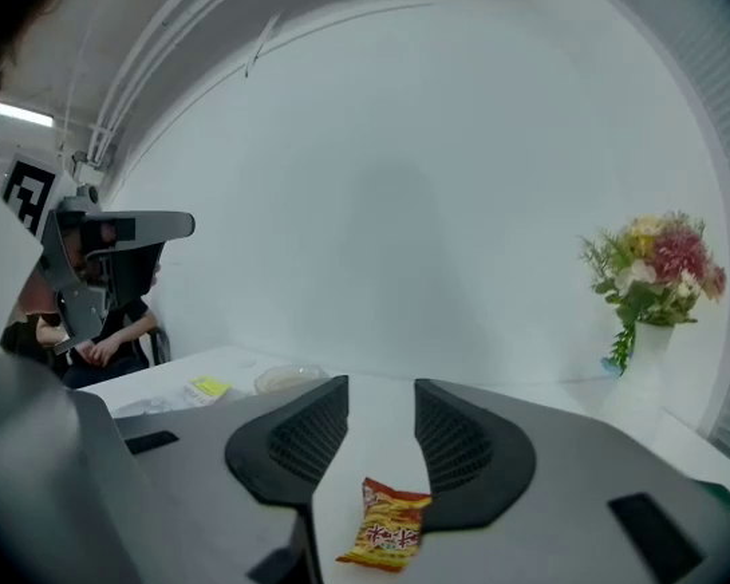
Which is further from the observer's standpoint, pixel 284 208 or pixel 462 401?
pixel 284 208

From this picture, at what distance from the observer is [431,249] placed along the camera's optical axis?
1.383 ft

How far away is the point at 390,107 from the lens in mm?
415

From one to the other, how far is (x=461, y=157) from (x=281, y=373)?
0.667 metres

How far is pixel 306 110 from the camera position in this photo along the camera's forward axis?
49.3 centimetres

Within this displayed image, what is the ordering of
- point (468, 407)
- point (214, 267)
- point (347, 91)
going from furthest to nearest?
point (214, 267) → point (347, 91) → point (468, 407)

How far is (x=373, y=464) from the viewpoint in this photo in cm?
24.2

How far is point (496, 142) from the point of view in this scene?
13.56 inches

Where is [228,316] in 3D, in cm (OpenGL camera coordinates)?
(-48.3, -9.3, -64.8)

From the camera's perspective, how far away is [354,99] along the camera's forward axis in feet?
1.454

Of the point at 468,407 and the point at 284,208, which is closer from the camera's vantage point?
the point at 468,407

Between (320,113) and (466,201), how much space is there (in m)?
0.509

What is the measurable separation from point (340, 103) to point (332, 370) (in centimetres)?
76.6

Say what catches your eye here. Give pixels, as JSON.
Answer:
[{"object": "packet", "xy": [386, 525]}, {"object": "round clear container", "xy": [292, 378]}]

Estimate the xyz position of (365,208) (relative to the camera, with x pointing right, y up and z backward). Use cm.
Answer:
(-0.2, 20.1, -46.2)

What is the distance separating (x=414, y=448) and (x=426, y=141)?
623mm

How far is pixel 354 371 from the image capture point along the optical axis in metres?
0.513

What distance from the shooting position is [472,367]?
414mm
